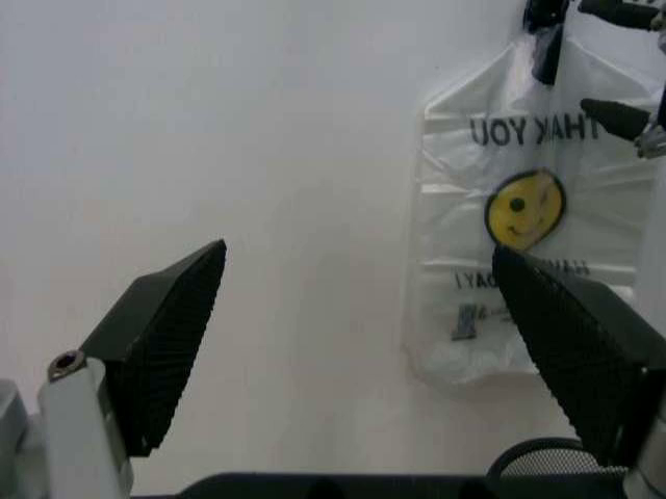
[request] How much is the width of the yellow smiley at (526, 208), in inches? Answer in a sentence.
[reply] A grasp on the yellow smiley at (526, 208) requires a jaw opening of about 4.3in.
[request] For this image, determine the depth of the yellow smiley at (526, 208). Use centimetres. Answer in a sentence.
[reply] Looking through the camera, the yellow smiley at (526, 208) is about 44.4cm away.
